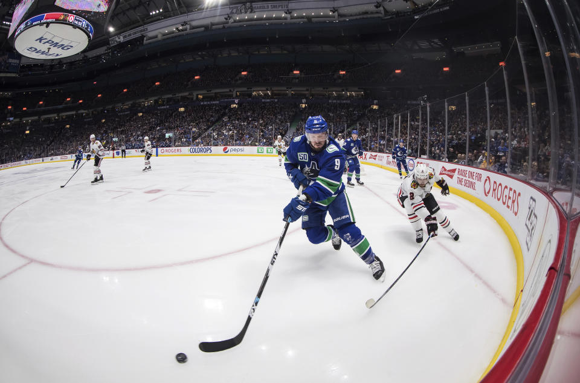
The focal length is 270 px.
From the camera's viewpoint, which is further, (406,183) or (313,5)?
(313,5)

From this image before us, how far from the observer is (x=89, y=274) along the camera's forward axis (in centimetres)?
296

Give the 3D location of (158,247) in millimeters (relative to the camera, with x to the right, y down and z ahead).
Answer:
(-1774, 750, 3668)

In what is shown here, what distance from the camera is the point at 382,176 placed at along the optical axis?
35.0 feet

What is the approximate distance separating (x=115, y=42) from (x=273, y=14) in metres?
20.4

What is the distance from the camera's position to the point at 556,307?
3.08 ft

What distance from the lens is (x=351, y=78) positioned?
29.8 metres

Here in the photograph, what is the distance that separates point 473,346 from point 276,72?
34.2 m

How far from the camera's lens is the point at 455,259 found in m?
3.30

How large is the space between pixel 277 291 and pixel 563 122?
338 cm

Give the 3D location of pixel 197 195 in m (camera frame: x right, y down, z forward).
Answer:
(-2.32, 0.11, 6.85)

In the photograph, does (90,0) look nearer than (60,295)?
No

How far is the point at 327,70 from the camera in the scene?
31.1 meters

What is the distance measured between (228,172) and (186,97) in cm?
2920

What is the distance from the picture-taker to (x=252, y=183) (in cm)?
882

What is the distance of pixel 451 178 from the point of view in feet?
25.3

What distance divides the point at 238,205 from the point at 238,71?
31.9 metres

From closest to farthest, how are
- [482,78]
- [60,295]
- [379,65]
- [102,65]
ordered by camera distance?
[60,295] → [482,78] → [379,65] → [102,65]

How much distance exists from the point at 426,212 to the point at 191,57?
1551 inches

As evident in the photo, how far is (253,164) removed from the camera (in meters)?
15.1

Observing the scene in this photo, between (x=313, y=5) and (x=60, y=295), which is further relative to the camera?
(x=313, y=5)

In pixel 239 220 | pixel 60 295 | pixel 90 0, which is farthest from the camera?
pixel 90 0

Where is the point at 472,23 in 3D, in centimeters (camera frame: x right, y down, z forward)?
(1376, -1260, 2045)
